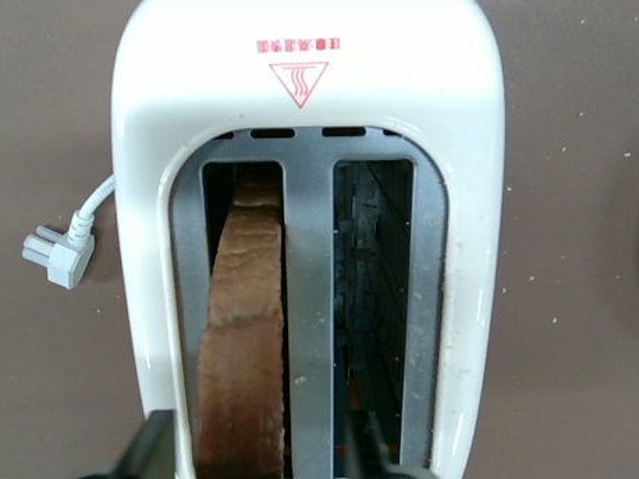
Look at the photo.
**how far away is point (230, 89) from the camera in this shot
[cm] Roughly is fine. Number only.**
16

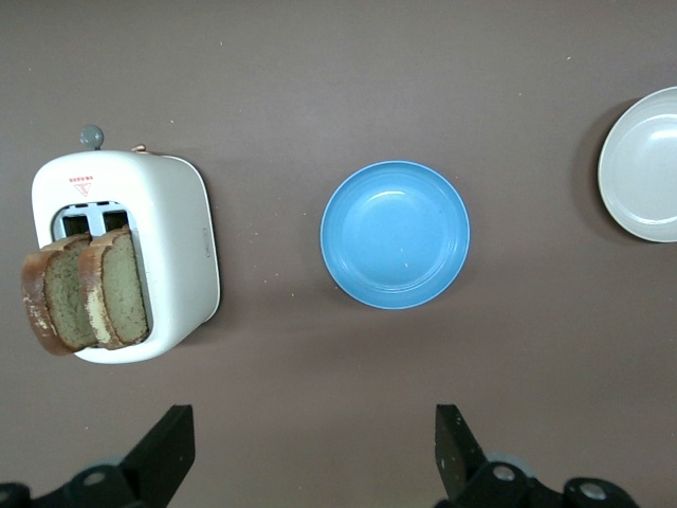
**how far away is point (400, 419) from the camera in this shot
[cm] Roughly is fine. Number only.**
61

